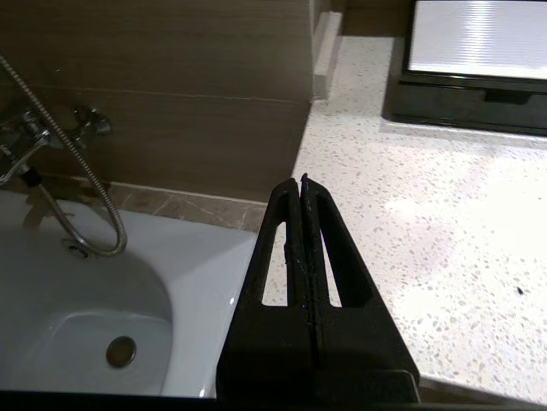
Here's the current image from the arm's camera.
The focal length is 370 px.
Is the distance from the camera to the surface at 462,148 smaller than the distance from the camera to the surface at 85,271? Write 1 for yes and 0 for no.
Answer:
1
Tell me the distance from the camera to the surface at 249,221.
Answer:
69.3 cm.
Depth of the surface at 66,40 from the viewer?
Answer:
49.5 cm.
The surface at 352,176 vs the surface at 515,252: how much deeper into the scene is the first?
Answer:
7.0 cm.
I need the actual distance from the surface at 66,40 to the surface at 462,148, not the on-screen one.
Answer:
52.1 cm.
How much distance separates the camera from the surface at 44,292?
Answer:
90.4 cm.
